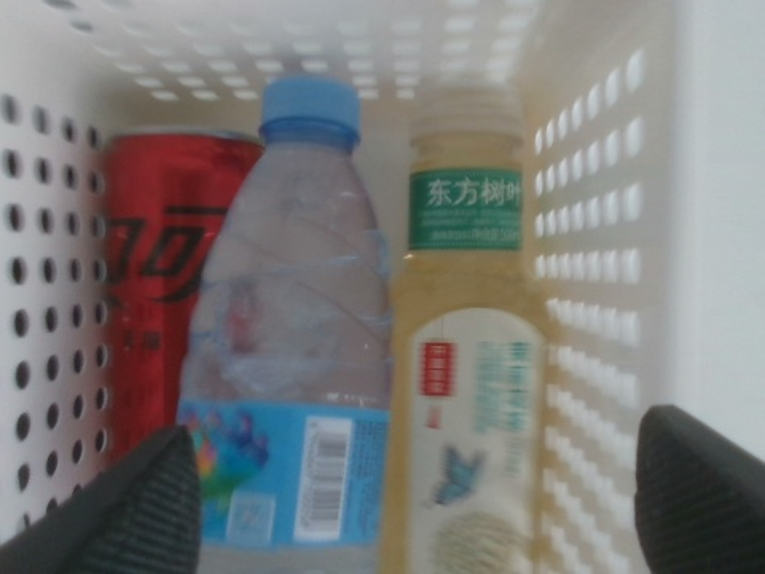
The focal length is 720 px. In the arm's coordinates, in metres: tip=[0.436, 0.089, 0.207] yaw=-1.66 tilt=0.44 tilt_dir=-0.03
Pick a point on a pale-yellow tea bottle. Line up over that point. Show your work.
Pale-yellow tea bottle: pixel (472, 351)
Going straight down, the gripper lands at: (430, 401)
Error right in the picture ≈ 0.015 m
Error up in the picture ≈ 0.015 m
Picture right, in the arm's axes = (cos(yaw), sin(yaw)) = (cos(-1.66), sin(-1.66)) = (-0.089, -0.996)
Picture up, in the arm's axes = (-sin(yaw), cos(yaw)) = (0.996, -0.089)
Move = error right * picture right + error up * picture up = 0.015 * (-0.089, -0.996) + 0.015 * (0.996, -0.089) = (0.014, -0.016) m
Goal = tip + move = (0.436, 0.089) + (0.014, -0.016) = (0.450, 0.073) m
Distance to move = sqrt(0.014^2 + (-0.016)^2) = 0.021 m
Lined up before the move (within 0.02 m)? 0.021 >= 0.02, so no
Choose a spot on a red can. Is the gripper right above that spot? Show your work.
Red can: pixel (153, 287)
Going straight down, the gripper lands at: (430, 401)
Error right in the picture ≈ -0.090 m
Error up in the picture ≈ 0.040 m
Picture right, in the arm's axes = (cos(yaw), sin(yaw)) = (cos(-1.66), sin(-1.66)) = (-0.089, -0.996)
Picture up, in the arm's axes = (-sin(yaw), cos(yaw)) = (0.996, -0.089)
Move = error right * picture right + error up * picture up = -0.090 * (-0.089, -0.996) + 0.040 * (0.996, -0.089) = (0.048, 0.086) m
Goal = tip + move = (0.436, 0.089) + (0.048, 0.086) = (0.484, 0.175) m
Distance to move = sqrt(0.048^2 + 0.086^2) = 0.098 m
Lined up (within 0.02 m)? 0.098 >= 0.02, so no
